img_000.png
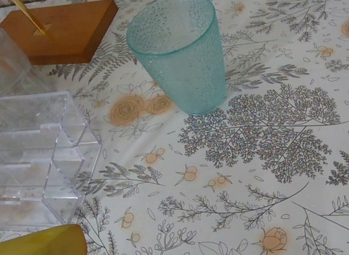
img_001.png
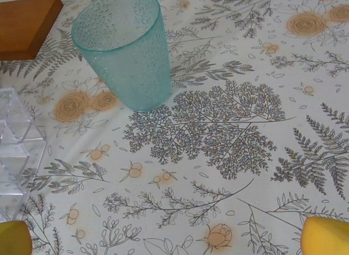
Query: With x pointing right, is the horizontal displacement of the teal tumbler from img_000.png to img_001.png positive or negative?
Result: negative
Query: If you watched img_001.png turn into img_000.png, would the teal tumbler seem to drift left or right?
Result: right
